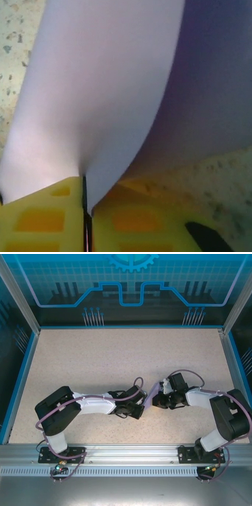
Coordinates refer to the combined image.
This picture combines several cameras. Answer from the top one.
The sheet at (119, 53) sits 0.047 m from the gripper's fingertips.
